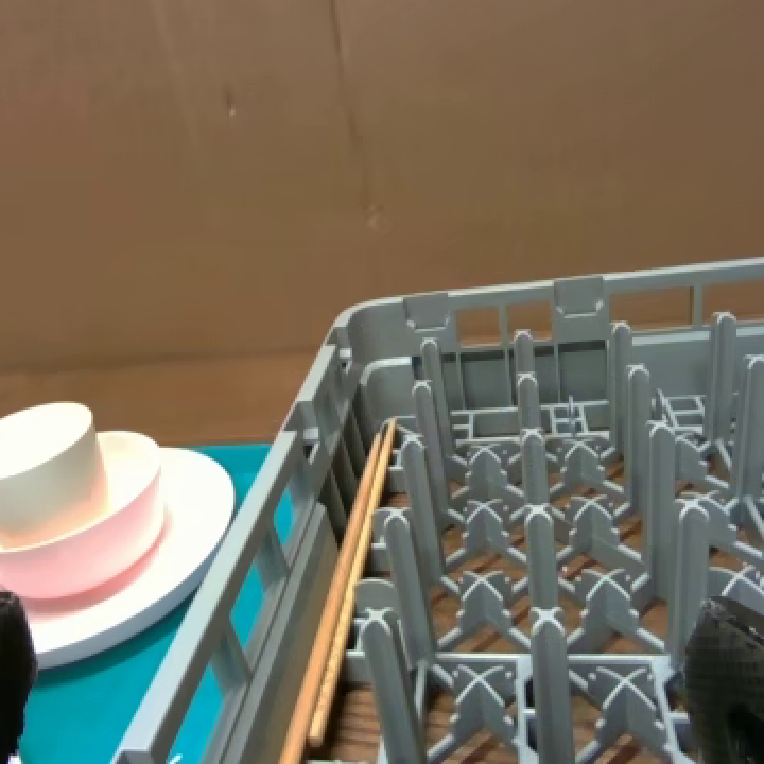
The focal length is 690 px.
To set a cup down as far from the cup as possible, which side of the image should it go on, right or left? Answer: right
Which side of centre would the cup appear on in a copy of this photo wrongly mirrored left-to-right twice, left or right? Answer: left
